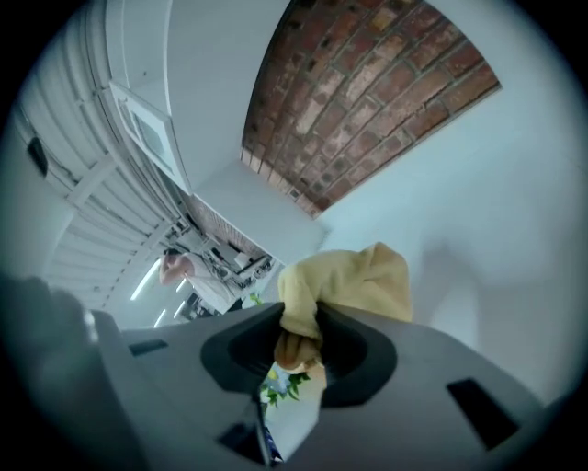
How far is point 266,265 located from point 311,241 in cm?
78.7

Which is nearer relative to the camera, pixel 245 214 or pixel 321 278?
pixel 321 278

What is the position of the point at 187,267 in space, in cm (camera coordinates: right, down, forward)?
(-93.7, 28.0, 98.5)

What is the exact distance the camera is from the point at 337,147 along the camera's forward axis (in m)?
0.387

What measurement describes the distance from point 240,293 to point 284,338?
1.377m

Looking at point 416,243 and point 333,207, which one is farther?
point 333,207

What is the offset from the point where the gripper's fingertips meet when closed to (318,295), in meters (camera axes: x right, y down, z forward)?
(0.023, -0.004, -0.002)

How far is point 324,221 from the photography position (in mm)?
571

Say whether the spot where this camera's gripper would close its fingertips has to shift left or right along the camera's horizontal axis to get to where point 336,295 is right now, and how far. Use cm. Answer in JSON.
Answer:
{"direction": "right", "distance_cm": 4.1}

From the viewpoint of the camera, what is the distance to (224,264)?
1.267 meters

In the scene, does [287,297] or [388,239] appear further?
[388,239]

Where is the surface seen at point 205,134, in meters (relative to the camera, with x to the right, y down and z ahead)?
(-0.254, -0.273, 0.291)

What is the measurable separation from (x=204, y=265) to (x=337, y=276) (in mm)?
1364

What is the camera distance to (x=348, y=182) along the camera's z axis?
46.4 cm

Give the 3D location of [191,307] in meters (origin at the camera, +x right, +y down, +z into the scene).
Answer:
(-3.041, 2.096, 3.123)

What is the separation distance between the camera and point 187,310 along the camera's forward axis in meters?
3.045

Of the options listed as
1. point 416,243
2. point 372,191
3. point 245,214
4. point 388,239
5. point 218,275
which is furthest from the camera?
point 218,275

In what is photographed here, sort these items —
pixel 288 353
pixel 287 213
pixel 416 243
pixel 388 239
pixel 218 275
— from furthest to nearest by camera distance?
1. pixel 218 275
2. pixel 287 213
3. pixel 388 239
4. pixel 416 243
5. pixel 288 353

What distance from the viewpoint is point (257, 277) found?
1181mm

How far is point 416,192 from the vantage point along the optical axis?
0.861 ft

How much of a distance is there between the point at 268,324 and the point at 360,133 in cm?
46.1

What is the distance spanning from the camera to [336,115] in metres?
0.311

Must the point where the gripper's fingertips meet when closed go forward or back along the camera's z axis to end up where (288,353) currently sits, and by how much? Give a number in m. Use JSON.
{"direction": "back", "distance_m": 0.020}

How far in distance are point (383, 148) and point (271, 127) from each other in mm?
384

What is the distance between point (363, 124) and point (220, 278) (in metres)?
1.462

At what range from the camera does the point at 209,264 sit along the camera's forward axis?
1155mm

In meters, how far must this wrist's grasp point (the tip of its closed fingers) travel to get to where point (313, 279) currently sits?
0.026
